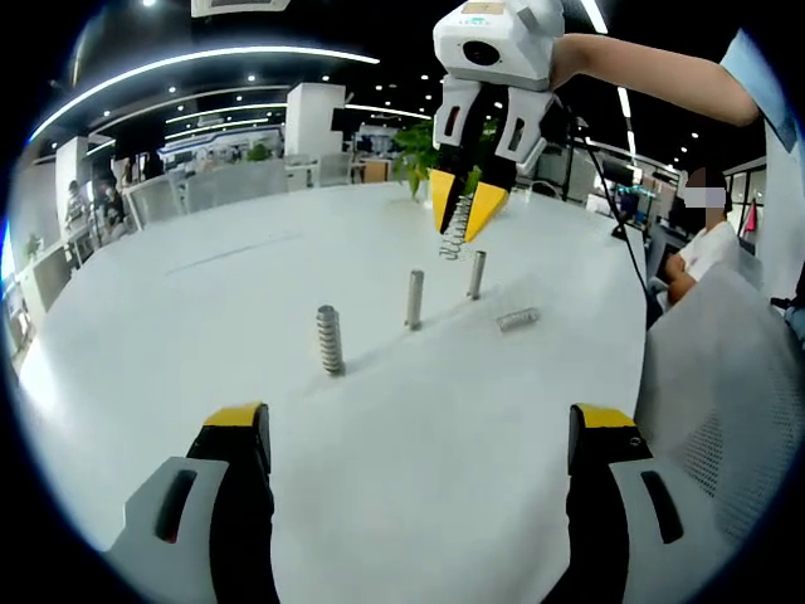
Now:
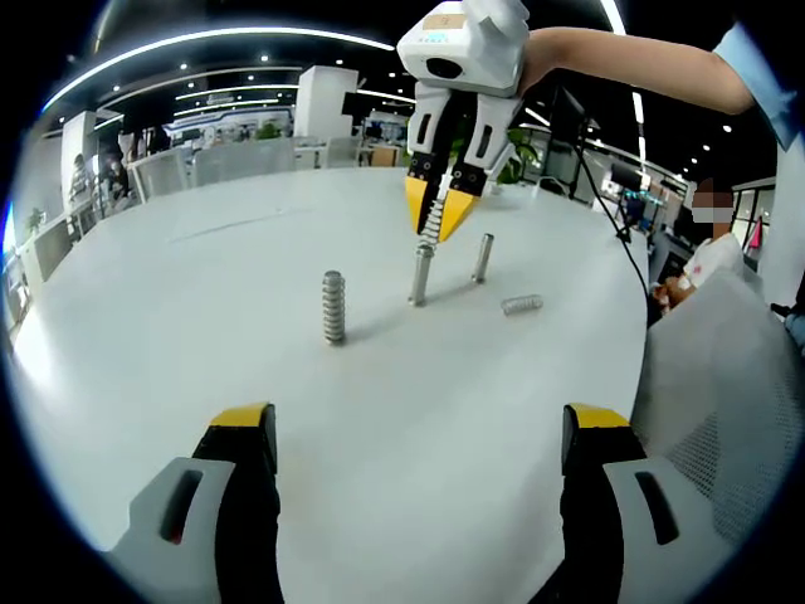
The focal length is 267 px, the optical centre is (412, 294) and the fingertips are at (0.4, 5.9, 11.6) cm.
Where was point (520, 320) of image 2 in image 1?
[517, 335]
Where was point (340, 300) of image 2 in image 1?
[335, 332]
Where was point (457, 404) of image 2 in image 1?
[455, 425]
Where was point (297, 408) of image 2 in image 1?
[298, 437]
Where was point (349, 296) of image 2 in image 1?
[342, 327]
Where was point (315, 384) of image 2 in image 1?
[315, 414]
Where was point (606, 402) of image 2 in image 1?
[611, 403]
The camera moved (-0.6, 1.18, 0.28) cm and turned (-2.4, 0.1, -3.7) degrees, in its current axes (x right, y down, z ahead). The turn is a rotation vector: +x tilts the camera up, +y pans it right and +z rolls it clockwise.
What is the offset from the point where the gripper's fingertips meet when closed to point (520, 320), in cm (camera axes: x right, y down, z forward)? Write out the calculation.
In image 1: (517, 335)
Lens distortion: too large to triangulate
Depth by eye ~ 25.6 cm
Right of the camera ~ 11.0 cm
Down from the camera ~ 2.6 cm
Offset = (right, down, depth) - fingertips = (11.0, 2.6, 25.6) - (0.4, 5.9, 11.6) = (10.6, -3.3, 14.0) cm
Between the fingers? no
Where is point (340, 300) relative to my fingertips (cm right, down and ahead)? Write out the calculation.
In image 1: (335, 332)
Lens distortion: too large to triangulate
Depth by eye ~ 17.7 cm
Right of the camera = (x - centre x) * depth / focal length = (340 - 412) * 17.7 / 267 = -4.8 cm
Down from the camera = (y - centre y) * depth / focal length = (300 - 294) * 17.7 / 267 = 0.4 cm
Offset = (right, down, depth) - fingertips = (-4.8, 0.4, 17.7) - (0.4, 5.9, 11.6) = (-5.2, -5.5, 6.1) cm
Between the fingers? no
